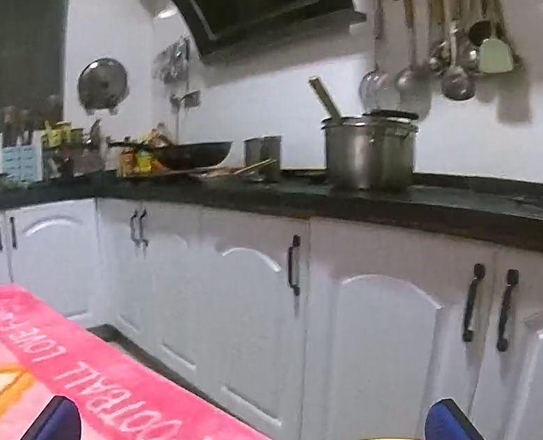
distance between the surface at x=195, y=73 and the surface at x=250, y=101: 50 cm
distance between the surface at x=244, y=333 and the surface at x=231, y=299: 10 cm
distance between the surface at x=272, y=198 and the surface at x=68, y=264: 118 cm
the surface at x=272, y=198 z distance from camera: 92 cm
the surface at x=250, y=101 range from camera: 182 cm
camera range to the surface at x=244, y=333: 107 cm
depth of the surface at x=231, y=299: 110 cm
